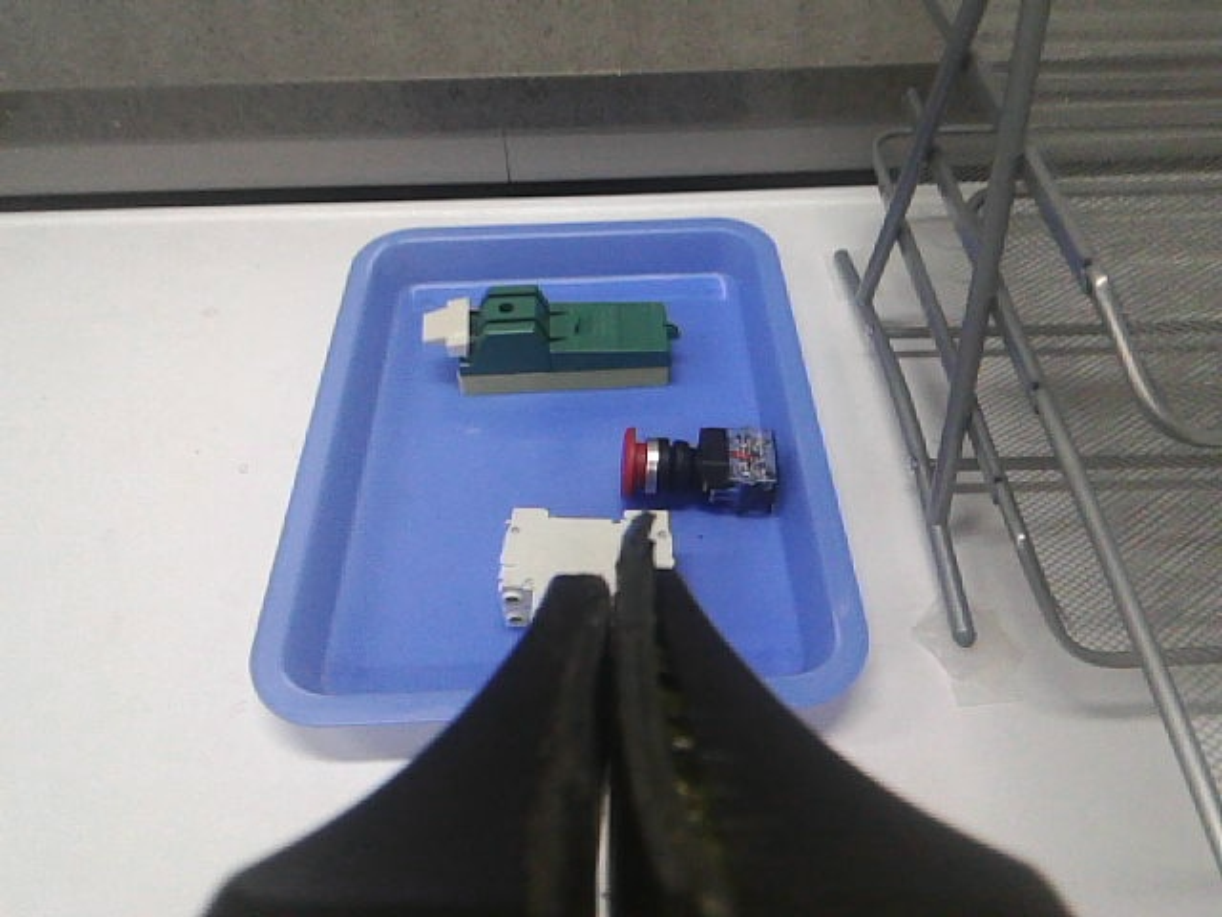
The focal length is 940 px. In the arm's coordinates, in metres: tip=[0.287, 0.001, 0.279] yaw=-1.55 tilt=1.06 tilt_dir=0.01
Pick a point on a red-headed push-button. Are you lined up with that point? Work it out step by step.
Red-headed push-button: pixel (701, 465)
Spot straight below the gripper: below the image
Gap right in the image ≈ 0.055 m
Gap up in the image ≈ 0.228 m
Image right, in the arm's axes = (cos(yaw), sin(yaw)) = (cos(-1.55), sin(-1.55)) = (0.021, -1.000)
Image up, in the arm's axes = (-sin(yaw), cos(yaw)) = (1.000, 0.021)
Move = gap right × image right + gap up × image up = 0.055 × (0.021, -1.000) + 0.228 × (1.000, 0.021) = (0.229, -0.050) m
New position = tip + move = (0.287, 0.001) + (0.229, -0.050) = (0.516, -0.049) m
Distance to move = √(0.229² + (-0.050)²) = 0.234 m
Lined up (within 0.02 m)? 0.234 ≥ 0.02, so no
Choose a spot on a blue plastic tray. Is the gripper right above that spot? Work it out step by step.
Blue plastic tray: pixel (361, 461)
Spot straight below the gripper: below the image
Gap right in the image ≈ -0.118 m
Gap up in the image ≈ 0.252 m
Image right, in the arm's axes = (cos(yaw), sin(yaw)) = (cos(-1.55), sin(-1.55)) = (0.021, -1.000)
Image up, in the arm's axes = (-sin(yaw), cos(yaw)) = (1.000, 0.021)
Move = gap right × image right + gap up × image up = -0.118 × (0.021, -1.000) + 0.252 × (1.000, 0.021) = (0.250, 0.123) m
New position = tip + move = (0.287, 0.001) + (0.250, 0.123) = (0.537, 0.124) m
Distance to move = √(0.250² + 0.123²) = 0.279 m
Lined up (within 0.02 m)? 0.279 ≥ 0.02, so no
